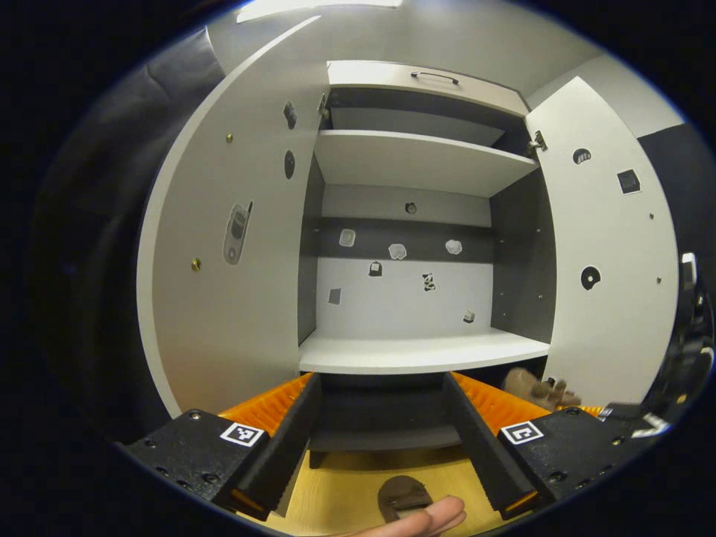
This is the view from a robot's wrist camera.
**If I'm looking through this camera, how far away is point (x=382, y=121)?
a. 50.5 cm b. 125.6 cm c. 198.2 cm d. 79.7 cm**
a

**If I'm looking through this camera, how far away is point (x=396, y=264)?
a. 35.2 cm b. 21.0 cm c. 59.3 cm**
c

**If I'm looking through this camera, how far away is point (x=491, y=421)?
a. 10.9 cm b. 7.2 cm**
b

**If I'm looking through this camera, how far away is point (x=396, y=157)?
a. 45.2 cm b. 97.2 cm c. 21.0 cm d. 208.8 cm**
a

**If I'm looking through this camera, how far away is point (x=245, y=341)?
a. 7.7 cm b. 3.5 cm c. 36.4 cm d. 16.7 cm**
d

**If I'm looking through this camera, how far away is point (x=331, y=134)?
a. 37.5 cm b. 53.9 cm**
a

